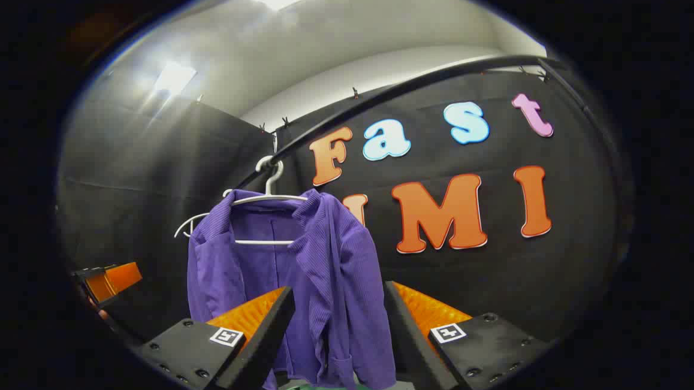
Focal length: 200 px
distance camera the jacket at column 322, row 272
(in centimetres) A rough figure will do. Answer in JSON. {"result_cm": 29}
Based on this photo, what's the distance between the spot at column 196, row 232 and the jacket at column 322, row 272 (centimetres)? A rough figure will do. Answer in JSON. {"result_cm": 31}
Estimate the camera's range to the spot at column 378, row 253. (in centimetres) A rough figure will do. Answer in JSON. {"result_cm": 83}
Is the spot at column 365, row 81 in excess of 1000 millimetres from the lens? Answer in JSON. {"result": true}
